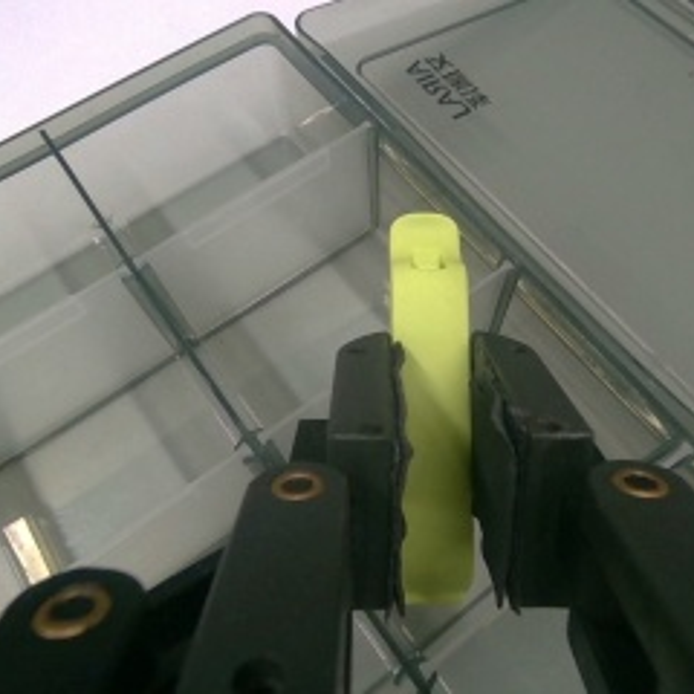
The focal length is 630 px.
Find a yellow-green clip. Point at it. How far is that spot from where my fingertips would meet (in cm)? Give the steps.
Where the fingertips would meet: pixel (424, 383), depth ≈ 11.2 cm
Yellow-green clip: pixel (429, 420), depth ≈ 9.1 cm
Forward = object depth - fingertip depth = 9.1 - 11.2 = -2.1 cm
Right of the fingertips ≈ -0.1 cm
Down from the fingertips ≈ 0.4 cm
Total distance = √(forward² + right² + down²) = √((-2.1)² + (-0.1)² + 0.4²) = 2.1 cm
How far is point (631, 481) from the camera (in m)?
0.07
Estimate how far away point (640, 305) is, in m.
0.16
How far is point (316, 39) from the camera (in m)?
0.18
